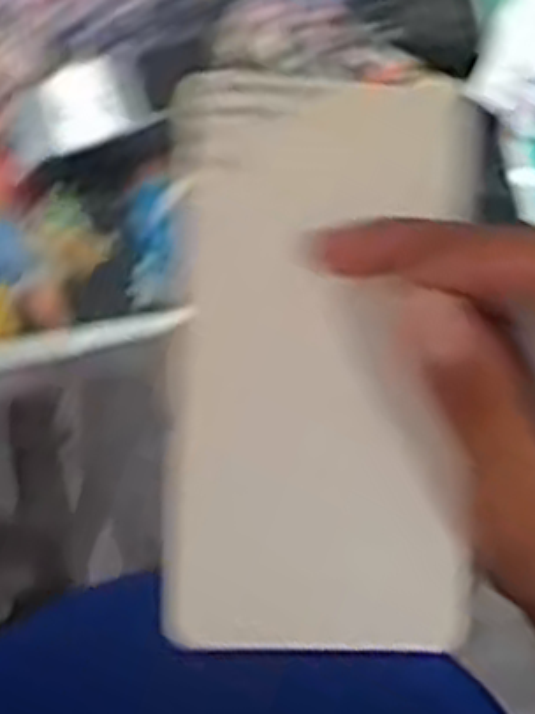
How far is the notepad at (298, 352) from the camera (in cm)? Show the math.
Edge pixels: (327, 80), (316, 649)
True size ≈ 17.1 cm
Size in pixels = √((327 − 316)² + (649 − 80)²) = 569 px
Focal length ≈ 1280 px
Distance from the camera = focal length × true size ÷ size in pixels = 1280 × 17.1 ÷ 569 = 38.5 cm
